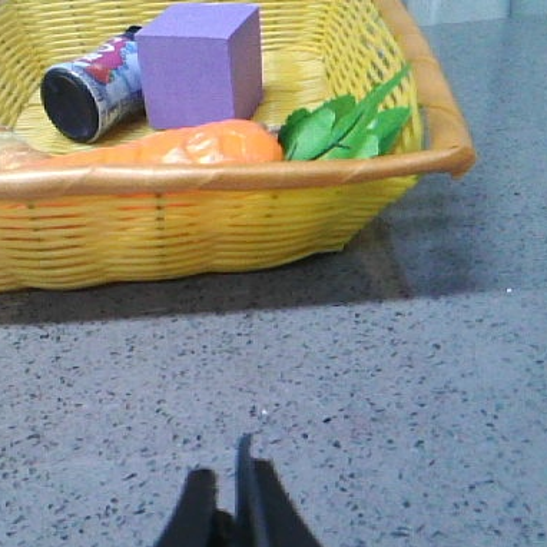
(1) If I put my fingers on the left side of the purple block at (201, 62), from the camera's view, are they between the purple block at (201, 62) and the dark bottle at (86, 98)?
Solution: yes
(2) In a left-right mirrored copy of the photo, which side of the dark bottle at (86, 98) is the purple block at (201, 62) on, right or left?
Solution: left
